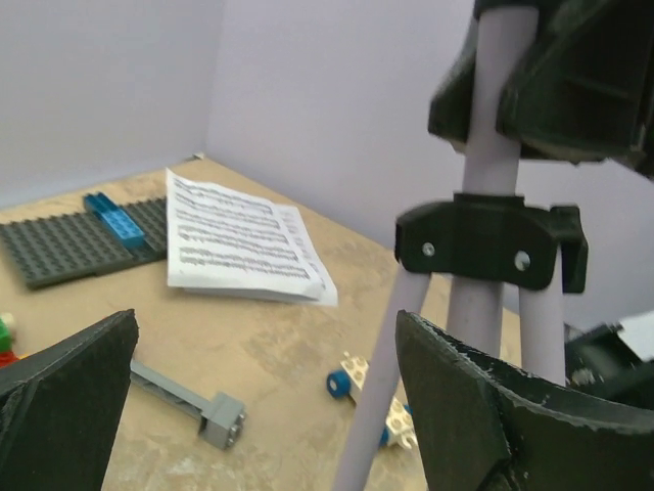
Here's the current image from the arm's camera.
Input: Relative to my fingertips, how far to the side is the leg at column 381, row 410, in cm? Tell me briefly.
Output: Around 4.6cm to the right.
Input: right of the claw: the grey bar at column 197, row 404?
Output: No.
